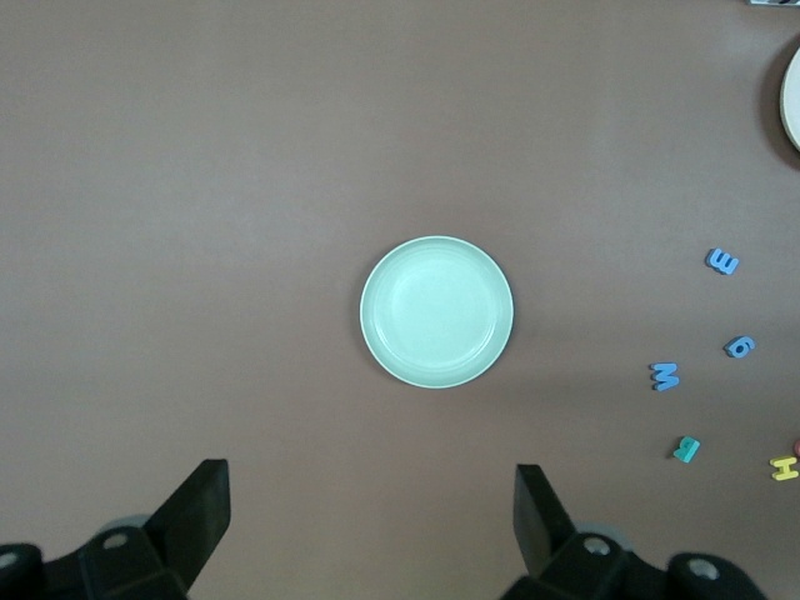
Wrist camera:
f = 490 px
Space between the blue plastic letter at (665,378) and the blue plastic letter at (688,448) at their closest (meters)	0.073
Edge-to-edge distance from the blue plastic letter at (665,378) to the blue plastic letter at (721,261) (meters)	0.139
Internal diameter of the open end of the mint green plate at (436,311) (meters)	0.189
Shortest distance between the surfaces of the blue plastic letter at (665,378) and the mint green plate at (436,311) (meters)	0.209
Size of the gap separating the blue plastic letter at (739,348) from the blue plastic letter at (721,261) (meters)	0.088
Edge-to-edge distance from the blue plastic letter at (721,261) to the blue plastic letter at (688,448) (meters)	0.230
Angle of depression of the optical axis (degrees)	86
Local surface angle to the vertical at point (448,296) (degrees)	90
